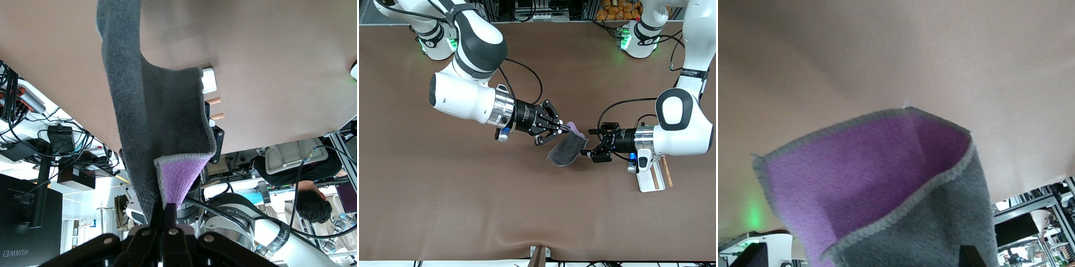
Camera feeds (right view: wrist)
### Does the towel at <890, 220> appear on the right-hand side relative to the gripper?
yes

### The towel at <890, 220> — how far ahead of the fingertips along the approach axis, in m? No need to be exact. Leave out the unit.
0.01

